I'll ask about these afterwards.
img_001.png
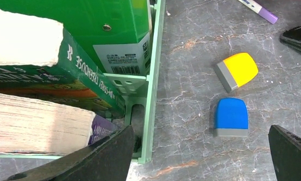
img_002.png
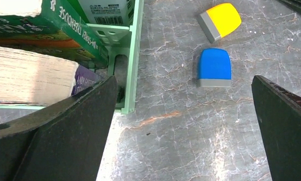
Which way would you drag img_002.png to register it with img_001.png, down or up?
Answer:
Down
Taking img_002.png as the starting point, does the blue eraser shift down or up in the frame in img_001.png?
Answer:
Down
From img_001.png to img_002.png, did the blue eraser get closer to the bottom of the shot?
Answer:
No
